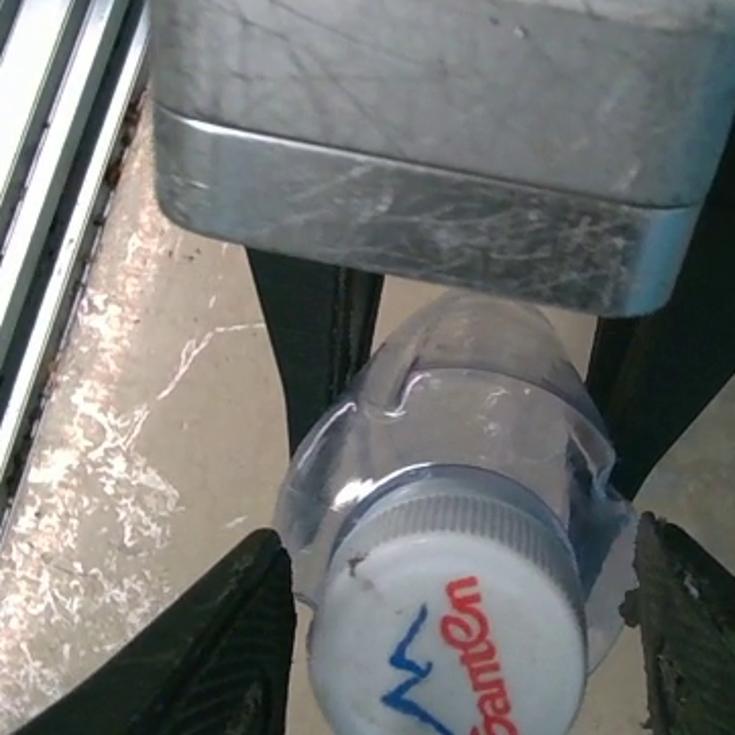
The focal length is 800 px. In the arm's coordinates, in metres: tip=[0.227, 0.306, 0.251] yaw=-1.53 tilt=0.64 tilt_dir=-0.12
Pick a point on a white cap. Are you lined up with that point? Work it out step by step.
White cap: at (448, 640)
Spot straight below the gripper: (464, 566)
Gap right in the image ≈ -0.002 m
Gap up in the image ≈ -0.007 m
Image right, in the arm's axes = (cos(yaw), sin(yaw)) = (cos(-1.53), sin(-1.53)) = (0.041, -0.999)
Image up, in the arm's axes = (-sin(yaw), cos(yaw)) = (0.999, 0.041)
Move = gap right × image right + gap up × image up = -0.002 × (0.041, -0.999) + (-0.007) × (0.999, 0.041) = (-0.007, 0.002) m
Goal = tip + move = (0.227, 0.306) + (-0.007, 0.002) = (0.220, 0.308) m
Length of the move = √((-0.007)² + 0.002²) = 0.007 m
Lined up (within 0.02 m)? 0.007 < 0.02, so yes
